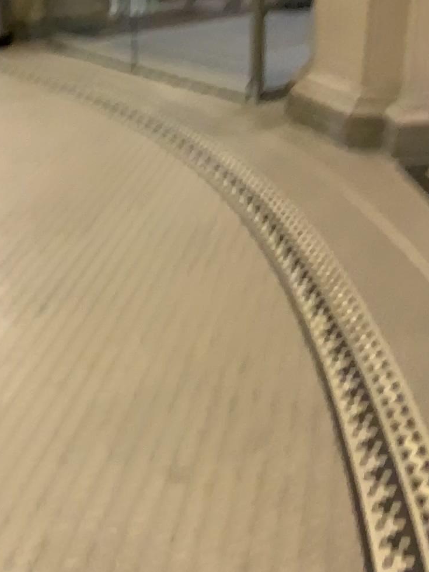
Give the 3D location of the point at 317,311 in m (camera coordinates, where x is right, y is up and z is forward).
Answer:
(0.33, -0.08, 3.04)

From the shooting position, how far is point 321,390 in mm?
2582

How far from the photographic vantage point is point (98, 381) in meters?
2.61

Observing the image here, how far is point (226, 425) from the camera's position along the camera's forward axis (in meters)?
2.42

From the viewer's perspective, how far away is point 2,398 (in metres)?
2.53

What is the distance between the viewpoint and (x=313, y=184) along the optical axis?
418 centimetres

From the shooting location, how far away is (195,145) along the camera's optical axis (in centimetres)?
474

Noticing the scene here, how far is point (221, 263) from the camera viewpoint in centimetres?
337

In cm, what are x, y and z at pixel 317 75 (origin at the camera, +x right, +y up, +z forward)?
(55, 113, 509)

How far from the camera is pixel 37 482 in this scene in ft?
7.17

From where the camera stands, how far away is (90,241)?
358 centimetres

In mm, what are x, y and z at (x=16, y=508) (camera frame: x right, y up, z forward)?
(-457, -513, 2093)
